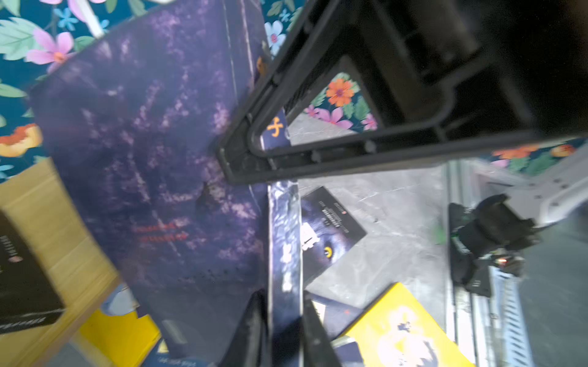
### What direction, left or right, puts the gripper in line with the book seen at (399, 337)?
Right

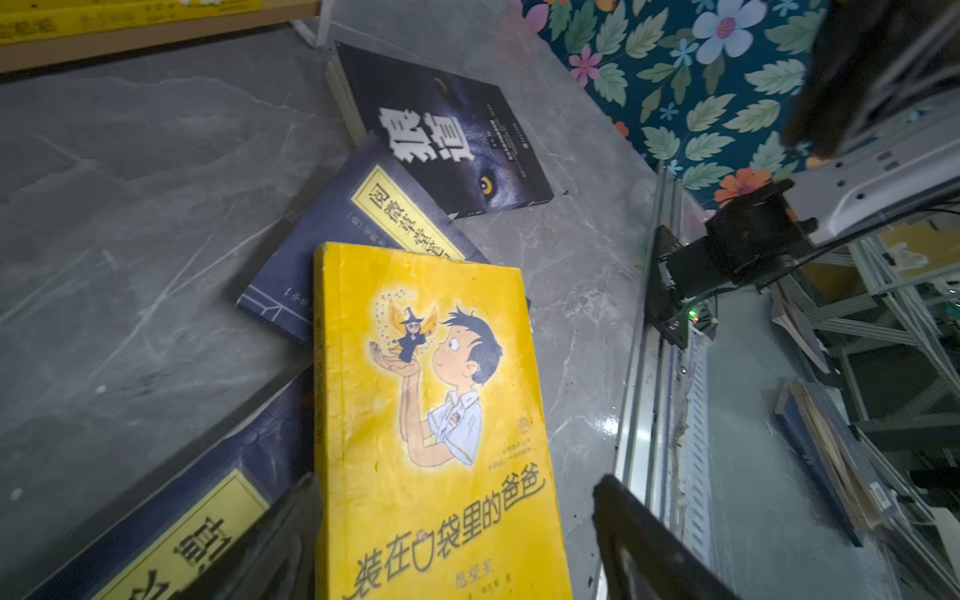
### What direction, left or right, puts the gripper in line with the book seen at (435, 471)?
Left

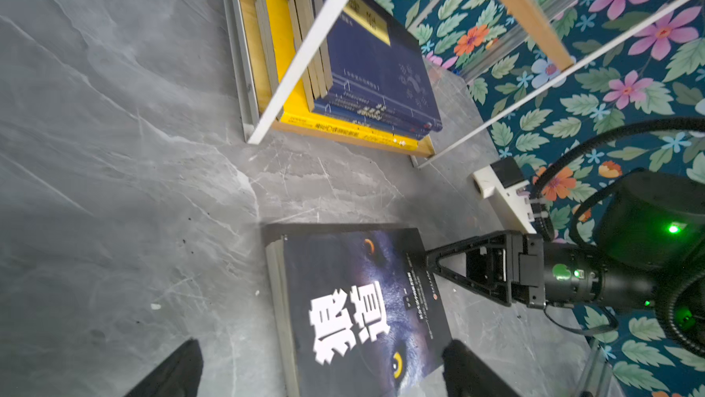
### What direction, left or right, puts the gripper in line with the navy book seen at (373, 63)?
Right

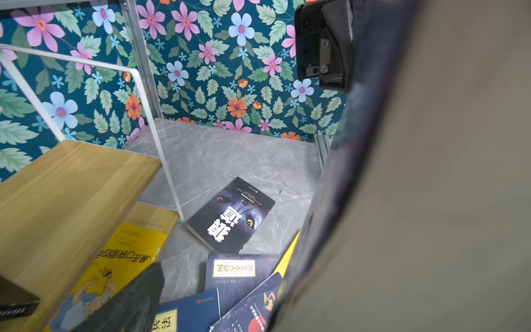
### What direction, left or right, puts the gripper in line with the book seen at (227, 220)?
Left

